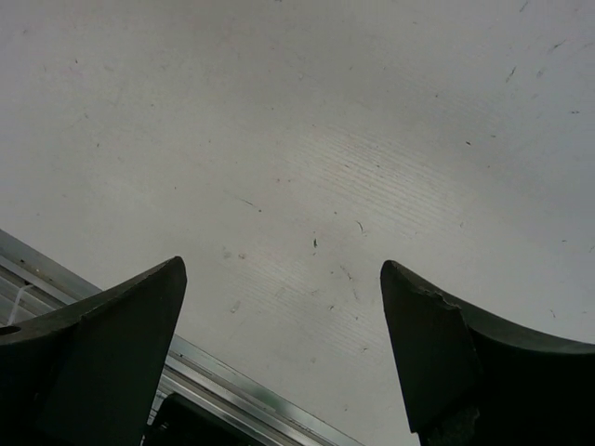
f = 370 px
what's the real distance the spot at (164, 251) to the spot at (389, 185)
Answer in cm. approx 23.2 cm
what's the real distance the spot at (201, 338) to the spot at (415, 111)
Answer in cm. approx 30.3 cm
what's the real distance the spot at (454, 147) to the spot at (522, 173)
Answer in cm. approx 6.4 cm
